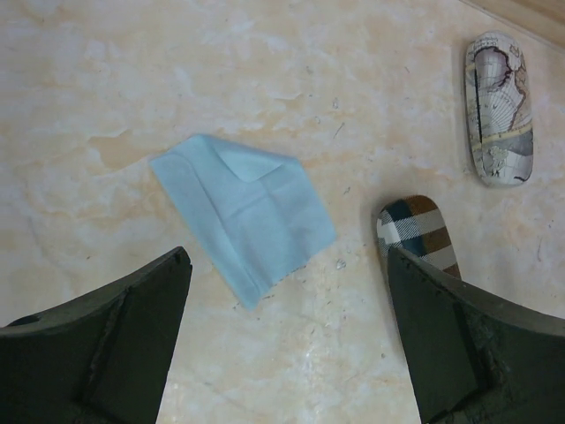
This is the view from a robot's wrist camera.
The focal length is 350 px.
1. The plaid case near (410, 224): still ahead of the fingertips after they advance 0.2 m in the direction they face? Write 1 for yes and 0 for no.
0
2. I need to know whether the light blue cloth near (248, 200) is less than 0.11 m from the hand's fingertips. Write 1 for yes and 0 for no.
0
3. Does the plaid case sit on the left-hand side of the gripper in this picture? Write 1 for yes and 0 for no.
0
